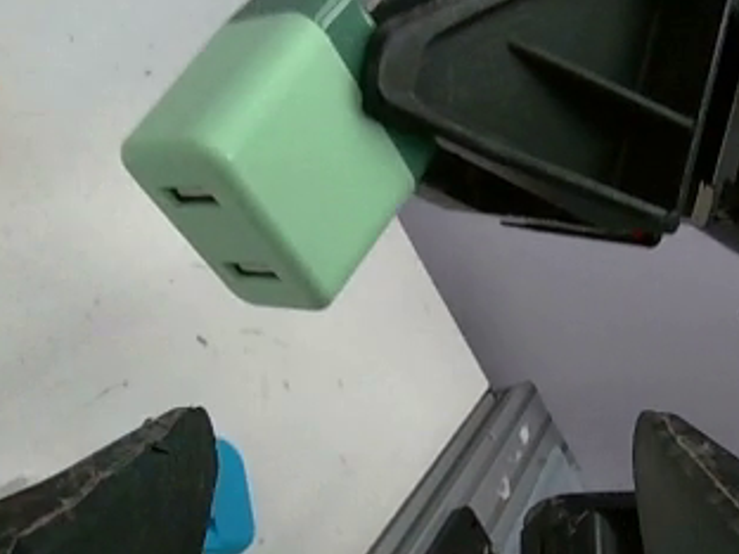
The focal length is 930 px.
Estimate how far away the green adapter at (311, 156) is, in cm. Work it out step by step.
True span ≈ 4.3 cm
Endpoints: (194, 57), (389, 222)
Apparent span = √((389 − 194)² + (222 − 57)²) = 255 px
Depth = focal length × true span / apparent span = 930 × 4.3 / 255 = 15.7 cm
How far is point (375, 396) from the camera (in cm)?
60.8
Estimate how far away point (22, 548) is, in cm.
8.8
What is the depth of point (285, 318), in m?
0.558
